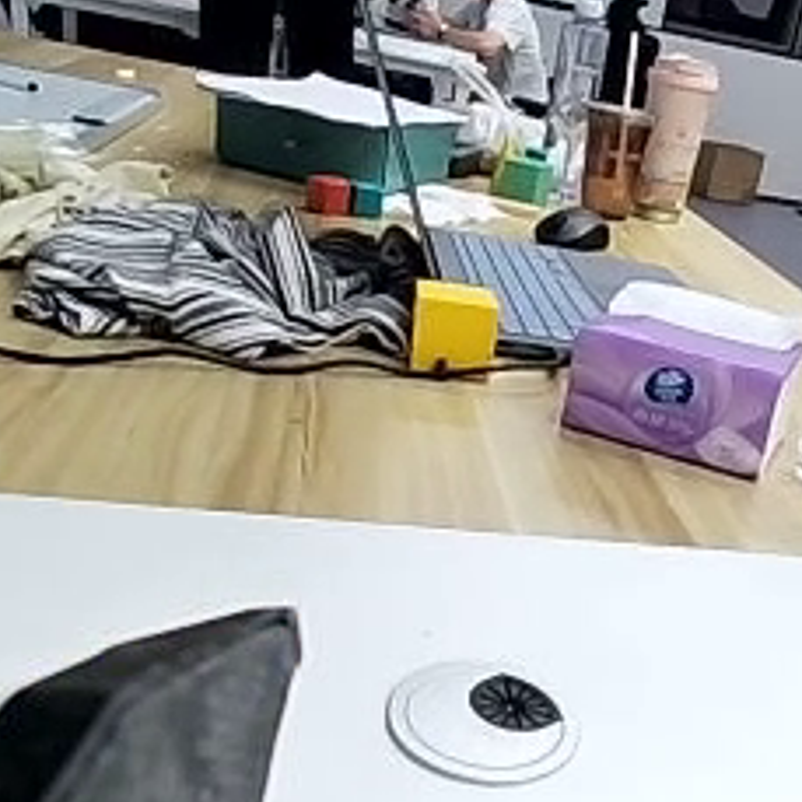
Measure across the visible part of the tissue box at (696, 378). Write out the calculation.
True size ≈ 12.0 cm
Edge pixels: (575, 344), (784, 403)
Apparent size = √((784 - 575)² + (403 - 344)²) = 217 px
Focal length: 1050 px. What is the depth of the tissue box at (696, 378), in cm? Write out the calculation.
Distance from the camera = focal length × true size / apparent size = 1050 × 12.0 / 217 = 58.1 cm
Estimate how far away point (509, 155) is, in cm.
123.7
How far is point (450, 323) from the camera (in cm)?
63.7
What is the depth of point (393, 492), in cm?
48.4
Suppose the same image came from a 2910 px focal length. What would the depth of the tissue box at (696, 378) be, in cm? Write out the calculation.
Distance from the camera = focal length × true size / apparent size = 2910 × 12.0 / 217 = 160.9 cm
